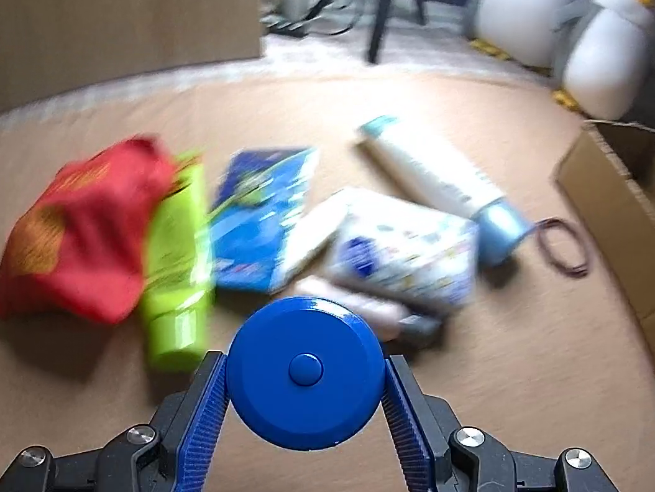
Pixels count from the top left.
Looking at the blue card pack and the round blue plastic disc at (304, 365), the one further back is the blue card pack.
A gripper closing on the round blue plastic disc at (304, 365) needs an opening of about 4.6 cm.
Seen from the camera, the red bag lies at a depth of 16.4 cm.
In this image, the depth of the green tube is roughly 17.6 cm.
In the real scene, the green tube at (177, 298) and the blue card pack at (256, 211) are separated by 7.2 cm, point to point.
